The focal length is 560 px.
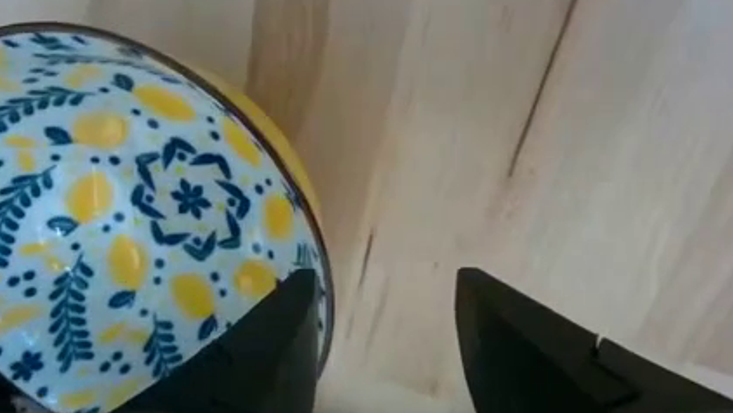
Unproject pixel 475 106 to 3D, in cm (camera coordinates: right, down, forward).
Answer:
(3.0, -2.7, 15.6)

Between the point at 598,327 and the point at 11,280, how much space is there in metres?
0.178

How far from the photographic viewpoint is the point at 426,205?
0.171m

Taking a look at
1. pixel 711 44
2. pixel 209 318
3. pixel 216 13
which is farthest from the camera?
pixel 209 318

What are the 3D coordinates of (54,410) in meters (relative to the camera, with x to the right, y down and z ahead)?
(-0.092, 0.060, 0.163)

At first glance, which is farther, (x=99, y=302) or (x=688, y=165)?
(x=99, y=302)

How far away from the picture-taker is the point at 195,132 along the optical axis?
165 mm

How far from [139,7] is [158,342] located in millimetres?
105

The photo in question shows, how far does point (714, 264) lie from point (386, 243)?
0.303 ft

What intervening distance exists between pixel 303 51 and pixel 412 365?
0.110 meters

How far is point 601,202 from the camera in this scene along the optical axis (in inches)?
6.25

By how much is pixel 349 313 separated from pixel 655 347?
95 mm

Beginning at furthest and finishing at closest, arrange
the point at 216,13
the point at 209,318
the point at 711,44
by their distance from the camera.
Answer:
the point at 209,318 > the point at 216,13 > the point at 711,44

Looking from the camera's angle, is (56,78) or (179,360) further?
(179,360)

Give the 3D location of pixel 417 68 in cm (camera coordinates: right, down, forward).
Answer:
(1.4, -3.8, 15.6)

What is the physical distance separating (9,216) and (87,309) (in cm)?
3.7

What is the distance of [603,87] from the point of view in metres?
0.147

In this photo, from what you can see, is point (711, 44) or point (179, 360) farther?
point (179, 360)

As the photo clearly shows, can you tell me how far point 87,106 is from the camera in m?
0.159

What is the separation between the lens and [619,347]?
74mm

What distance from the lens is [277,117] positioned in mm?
171

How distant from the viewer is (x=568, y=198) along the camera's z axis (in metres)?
0.160

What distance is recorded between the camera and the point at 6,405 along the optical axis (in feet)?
0.728
